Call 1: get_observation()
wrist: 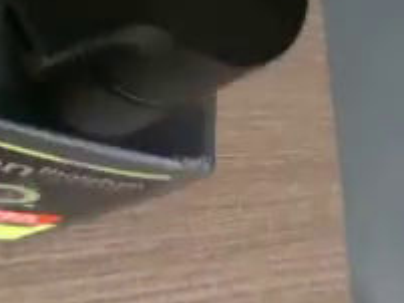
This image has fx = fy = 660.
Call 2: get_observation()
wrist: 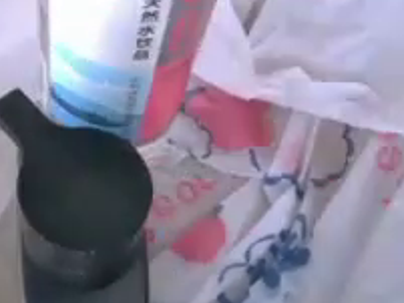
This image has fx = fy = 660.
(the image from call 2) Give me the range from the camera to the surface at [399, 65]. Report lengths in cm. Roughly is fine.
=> 26
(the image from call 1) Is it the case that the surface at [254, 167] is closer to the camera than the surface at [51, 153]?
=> nope
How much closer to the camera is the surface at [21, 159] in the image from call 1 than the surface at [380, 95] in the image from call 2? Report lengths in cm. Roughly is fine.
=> 16
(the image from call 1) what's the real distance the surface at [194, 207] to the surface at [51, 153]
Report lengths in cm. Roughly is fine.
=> 16
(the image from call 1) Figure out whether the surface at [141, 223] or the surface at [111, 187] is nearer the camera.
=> surface at [111, 187]
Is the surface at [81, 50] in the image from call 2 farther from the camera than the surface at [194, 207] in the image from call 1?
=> nope
